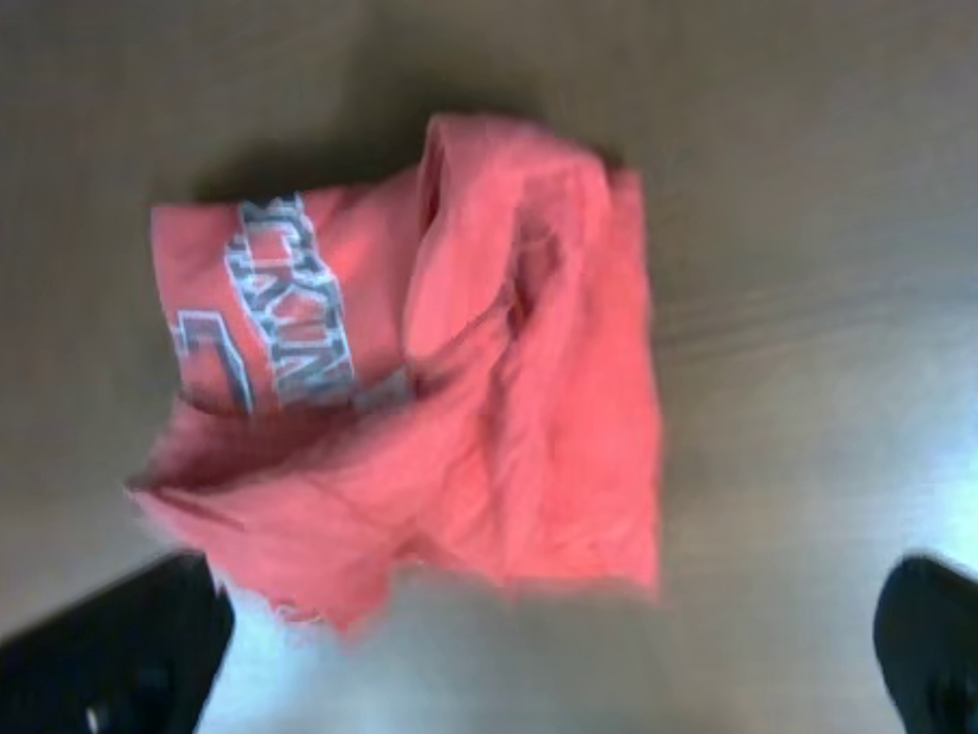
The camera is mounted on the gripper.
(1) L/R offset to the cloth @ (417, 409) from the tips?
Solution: 1.9 inches left, more or less.
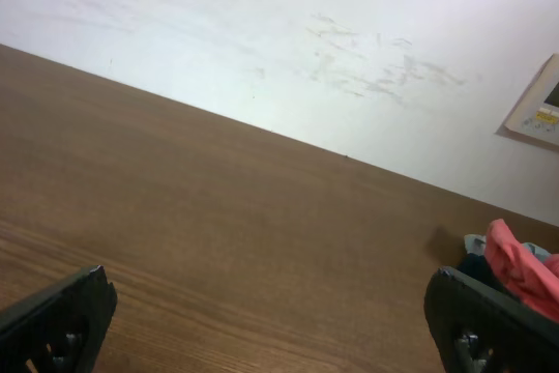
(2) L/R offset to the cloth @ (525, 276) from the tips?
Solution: 10.0 inches right, more or less.
